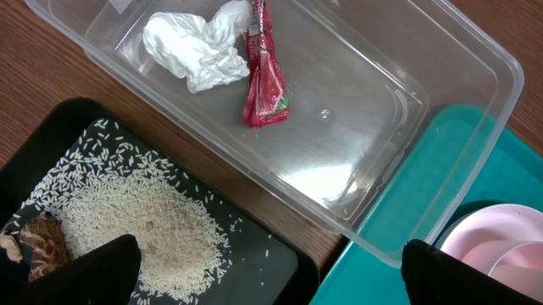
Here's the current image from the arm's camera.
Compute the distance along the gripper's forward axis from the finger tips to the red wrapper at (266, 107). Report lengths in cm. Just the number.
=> 17.8
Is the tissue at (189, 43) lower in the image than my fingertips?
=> no
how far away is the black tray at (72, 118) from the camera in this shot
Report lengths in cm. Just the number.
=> 23.7
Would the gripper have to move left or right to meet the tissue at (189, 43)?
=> left
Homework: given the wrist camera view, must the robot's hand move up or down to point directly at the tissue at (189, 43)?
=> up
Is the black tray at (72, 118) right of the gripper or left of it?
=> left
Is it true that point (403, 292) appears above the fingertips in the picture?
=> no
